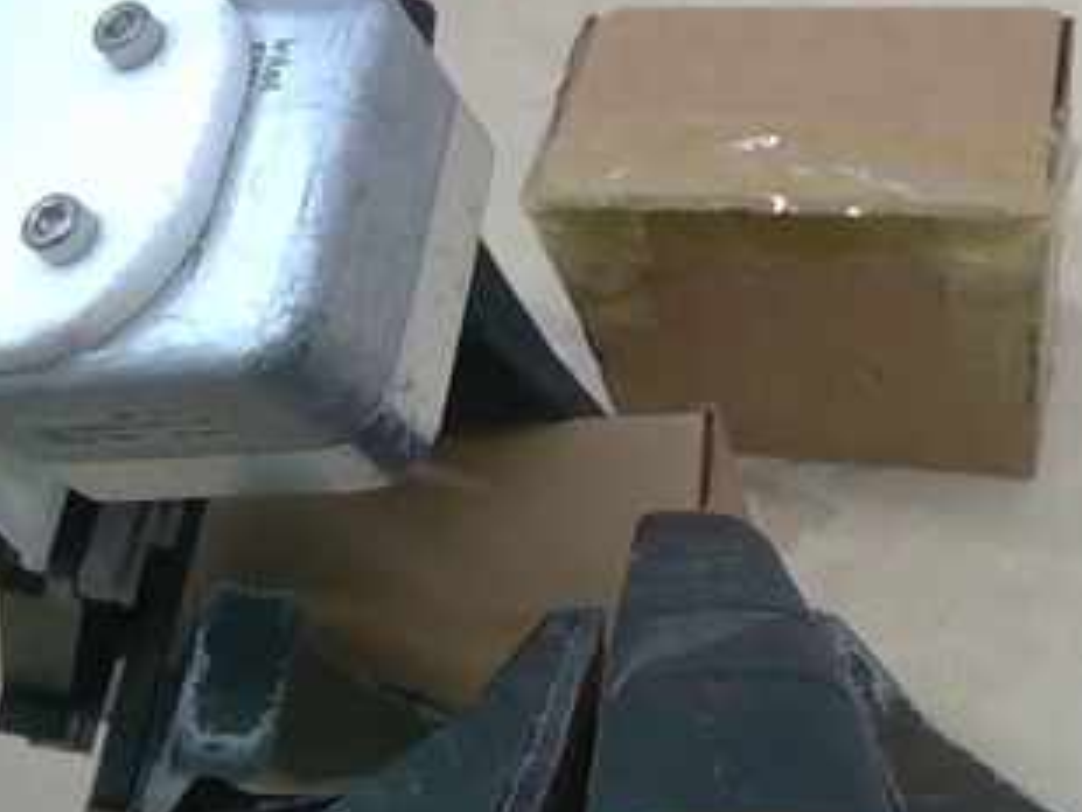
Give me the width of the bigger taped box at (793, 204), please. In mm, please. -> 111 mm
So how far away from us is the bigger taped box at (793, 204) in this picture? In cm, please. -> 28.2 cm
